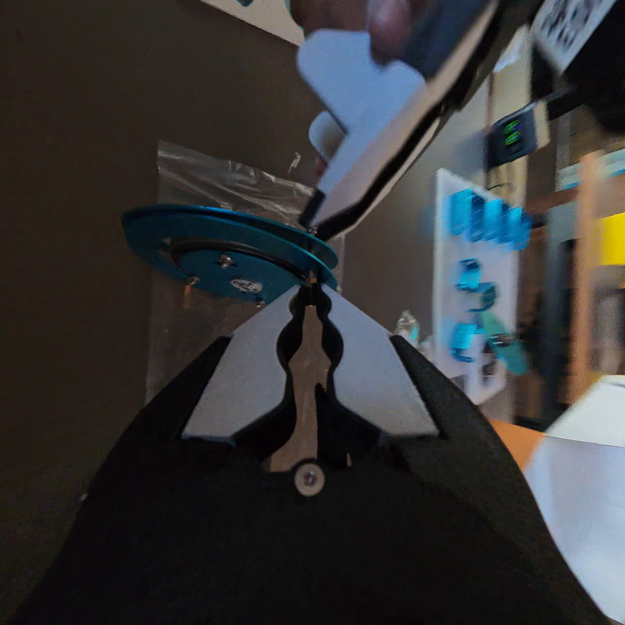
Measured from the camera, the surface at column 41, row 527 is 15.6 cm away.
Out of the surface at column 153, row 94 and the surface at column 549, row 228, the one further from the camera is the surface at column 549, row 228.
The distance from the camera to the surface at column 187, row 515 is 4.7 cm.
